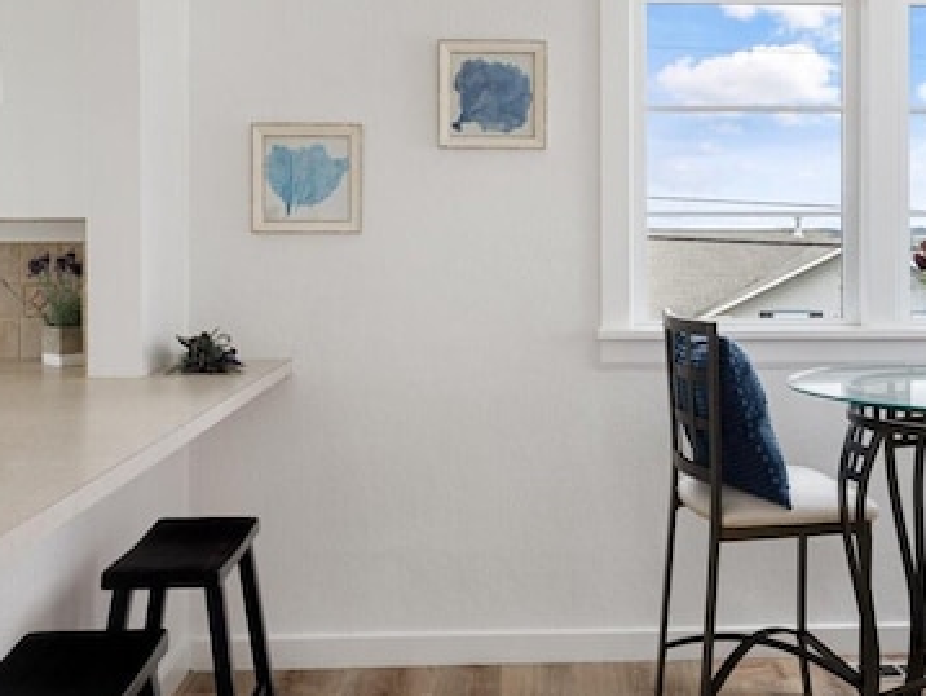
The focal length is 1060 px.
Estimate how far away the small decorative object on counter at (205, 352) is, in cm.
291.6
